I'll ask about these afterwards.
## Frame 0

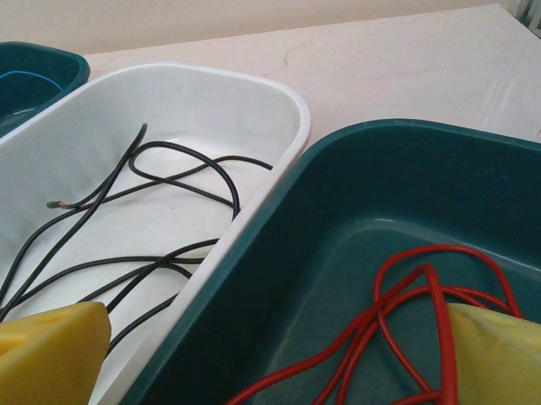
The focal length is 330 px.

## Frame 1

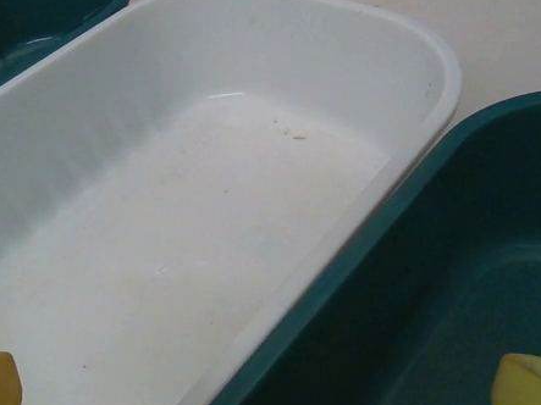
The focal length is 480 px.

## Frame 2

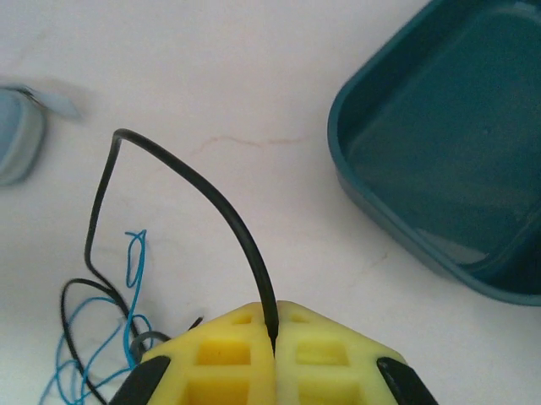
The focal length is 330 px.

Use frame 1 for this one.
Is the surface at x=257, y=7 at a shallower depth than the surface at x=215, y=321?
no
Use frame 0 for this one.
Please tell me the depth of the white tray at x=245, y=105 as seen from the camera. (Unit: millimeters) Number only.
214
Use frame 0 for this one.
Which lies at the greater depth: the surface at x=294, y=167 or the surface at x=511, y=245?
surface at x=511, y=245
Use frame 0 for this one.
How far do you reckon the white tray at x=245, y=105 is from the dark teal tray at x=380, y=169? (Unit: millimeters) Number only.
96
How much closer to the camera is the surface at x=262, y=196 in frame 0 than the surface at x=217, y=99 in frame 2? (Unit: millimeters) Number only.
141
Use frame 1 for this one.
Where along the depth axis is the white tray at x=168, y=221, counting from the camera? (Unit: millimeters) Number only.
220
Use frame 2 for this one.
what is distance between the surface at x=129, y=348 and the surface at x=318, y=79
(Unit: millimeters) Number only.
249
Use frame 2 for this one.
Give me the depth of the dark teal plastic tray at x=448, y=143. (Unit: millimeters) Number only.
247
